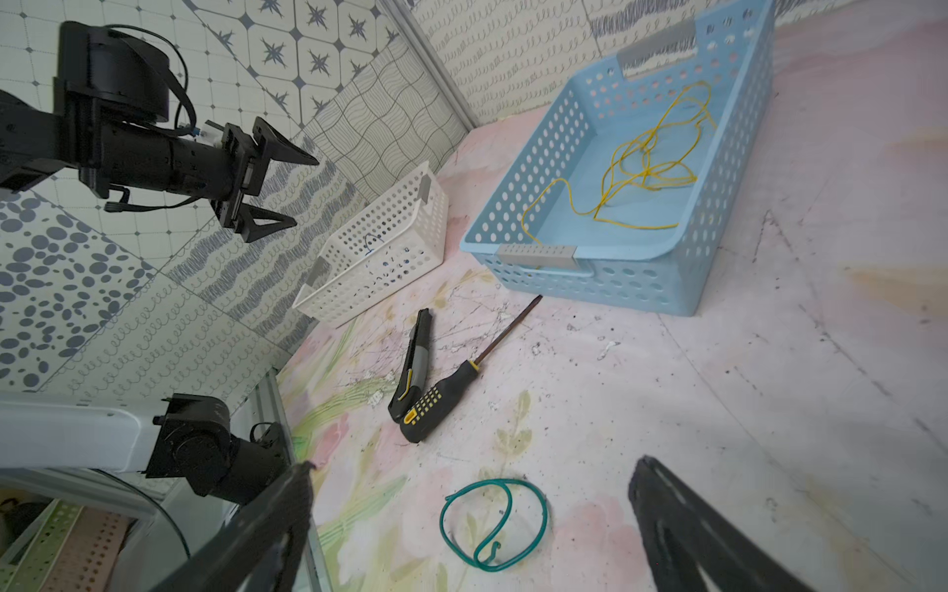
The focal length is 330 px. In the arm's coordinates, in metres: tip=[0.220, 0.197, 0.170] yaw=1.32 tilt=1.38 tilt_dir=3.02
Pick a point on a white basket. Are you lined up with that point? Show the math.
White basket: at (386, 247)
Going straight down, the gripper lands at: (632, 591)
Offset right in the picture ≈ -0.202 m
Offset up in the picture ≈ 0.375 m
Picture right, in the arm's axes = (cos(yaw), sin(yaw)) = (cos(1.32), sin(1.32)) = (0.248, 0.969)
Picture up, in the arm's axes = (-sin(yaw), cos(yaw)) = (-0.969, 0.248)
Move = offset right · picture right + offset up · picture up = -0.202 · (0.248, 0.969) + 0.375 · (-0.969, 0.248) = (-0.413, -0.103) m
New position = tip + move = (0.220, 0.197) + (-0.413, -0.103) = (-0.193, 0.094) m
Distance to move = √((-0.413)² + (-0.103)²) = 0.426 m
Lined up (within 0.02 m)? 0.426 ≥ 0.02, so no
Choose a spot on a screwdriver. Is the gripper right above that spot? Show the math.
Screwdriver: at (432, 408)
Going straight down, the gripper lands at: (632, 591)
Offset right in the picture ≈ -0.134 m
Offset up in the picture ≈ 0.136 m
Picture right, in the arm's axes = (cos(yaw), sin(yaw)) = (cos(1.32), sin(1.32)) = (0.248, 0.969)
Picture up, in the arm's axes = (-sin(yaw), cos(yaw)) = (-0.969, 0.248)
Move = offset right · picture right + offset up · picture up = -0.134 · (0.248, 0.969) + 0.136 · (-0.969, 0.248) = (-0.165, -0.096) m
New position = tip + move = (0.220, 0.197) + (-0.165, -0.096) = (0.055, 0.101) m
Distance to move = √((-0.165)² + (-0.096)²) = 0.191 m
Lined up (within 0.02 m)? 0.191 ≥ 0.02, so no
